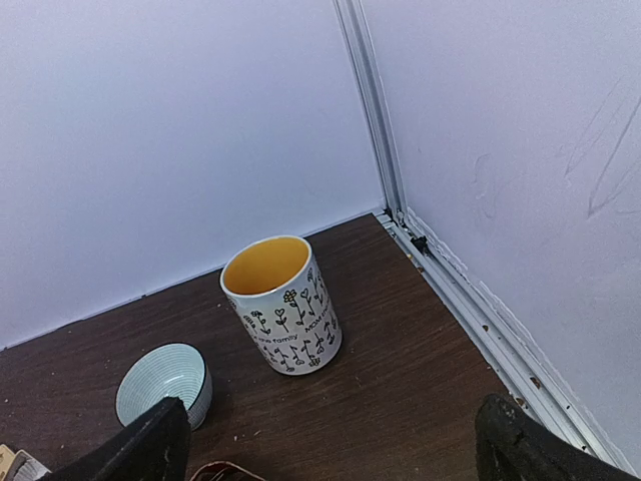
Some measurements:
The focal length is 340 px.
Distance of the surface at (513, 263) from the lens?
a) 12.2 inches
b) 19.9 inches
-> a)
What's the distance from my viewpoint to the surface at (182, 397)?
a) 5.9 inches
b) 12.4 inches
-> b)
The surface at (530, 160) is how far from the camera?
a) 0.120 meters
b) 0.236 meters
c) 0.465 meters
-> b)
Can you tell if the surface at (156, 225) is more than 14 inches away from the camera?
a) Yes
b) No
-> a)
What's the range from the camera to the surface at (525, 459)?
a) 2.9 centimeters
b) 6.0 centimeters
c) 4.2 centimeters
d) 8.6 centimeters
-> b)
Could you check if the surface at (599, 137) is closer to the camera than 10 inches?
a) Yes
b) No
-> a)
